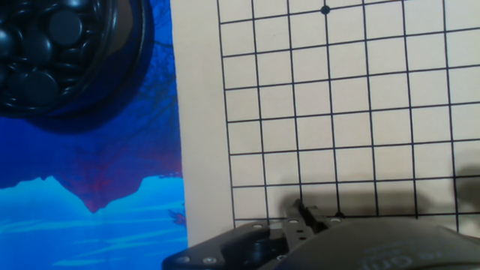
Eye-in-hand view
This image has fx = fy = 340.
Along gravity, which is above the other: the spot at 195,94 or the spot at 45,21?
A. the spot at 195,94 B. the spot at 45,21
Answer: B. the spot at 45,21
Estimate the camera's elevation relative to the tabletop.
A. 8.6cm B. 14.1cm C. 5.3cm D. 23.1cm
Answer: D. 23.1cm
